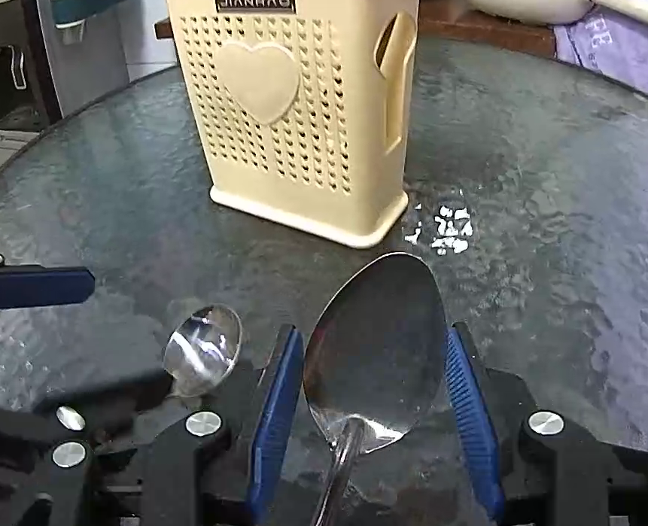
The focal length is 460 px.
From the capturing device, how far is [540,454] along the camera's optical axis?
69mm

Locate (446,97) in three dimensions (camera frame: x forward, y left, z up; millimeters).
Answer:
(446, -126, 171)

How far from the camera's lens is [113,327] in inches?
9.67

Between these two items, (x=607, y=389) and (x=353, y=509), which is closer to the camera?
(x=353, y=509)

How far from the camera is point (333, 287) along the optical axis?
10.14 inches

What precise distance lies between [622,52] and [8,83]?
126.2 cm

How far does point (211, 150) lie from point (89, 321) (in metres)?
0.138

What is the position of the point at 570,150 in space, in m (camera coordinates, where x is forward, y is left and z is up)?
(0.353, -0.213, 0.095)

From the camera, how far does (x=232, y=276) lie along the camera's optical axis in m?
0.270

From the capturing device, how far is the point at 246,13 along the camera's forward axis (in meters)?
0.209

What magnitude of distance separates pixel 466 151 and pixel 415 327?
0.261m

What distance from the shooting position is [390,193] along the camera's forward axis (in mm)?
280

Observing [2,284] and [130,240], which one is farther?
[130,240]

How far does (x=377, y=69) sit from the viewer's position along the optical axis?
20.6 centimetres

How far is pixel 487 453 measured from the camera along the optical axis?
7.5 centimetres

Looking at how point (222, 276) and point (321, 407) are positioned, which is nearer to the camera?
point (321, 407)

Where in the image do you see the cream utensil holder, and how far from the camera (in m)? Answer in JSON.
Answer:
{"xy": [297, 107], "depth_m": 0.235}

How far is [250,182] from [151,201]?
94 millimetres
